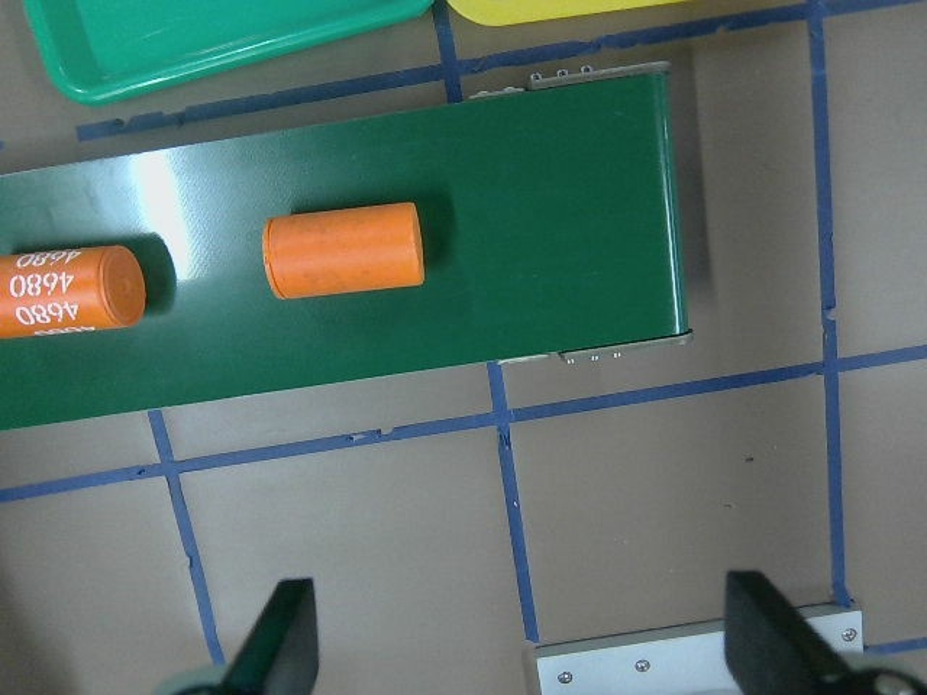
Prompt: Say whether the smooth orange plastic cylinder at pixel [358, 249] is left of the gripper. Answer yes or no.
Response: Yes.

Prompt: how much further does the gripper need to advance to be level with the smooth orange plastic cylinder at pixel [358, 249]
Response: 208 mm.

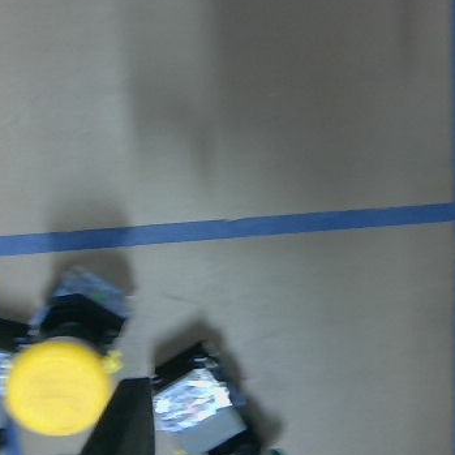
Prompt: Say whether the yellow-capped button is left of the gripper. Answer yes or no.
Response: Yes.

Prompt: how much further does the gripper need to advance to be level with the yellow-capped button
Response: 61 mm.

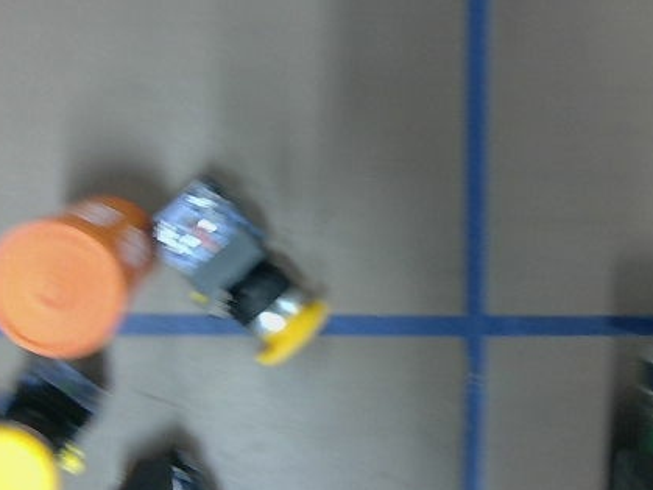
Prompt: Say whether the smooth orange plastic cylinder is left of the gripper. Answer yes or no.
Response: Yes.

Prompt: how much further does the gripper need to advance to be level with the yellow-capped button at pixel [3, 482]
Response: 92 mm.

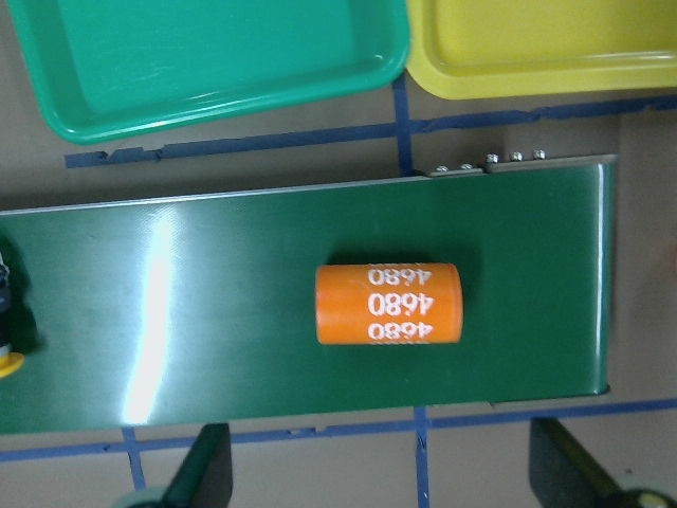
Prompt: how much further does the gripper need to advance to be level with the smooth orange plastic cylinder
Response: 117 mm.

